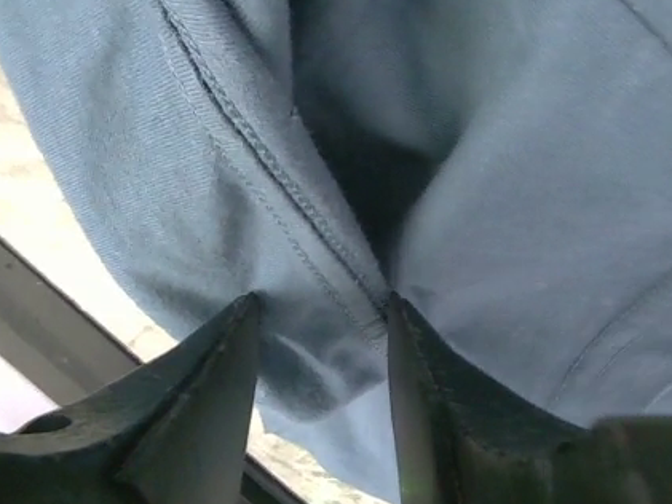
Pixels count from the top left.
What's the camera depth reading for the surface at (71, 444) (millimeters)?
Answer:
67 mm
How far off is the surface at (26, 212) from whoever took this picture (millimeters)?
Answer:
255 mm
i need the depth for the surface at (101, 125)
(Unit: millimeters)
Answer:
130 mm
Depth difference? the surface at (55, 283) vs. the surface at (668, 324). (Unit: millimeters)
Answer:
143 mm
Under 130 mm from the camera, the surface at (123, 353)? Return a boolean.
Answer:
False
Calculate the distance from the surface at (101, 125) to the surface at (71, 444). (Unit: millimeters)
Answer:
81 mm
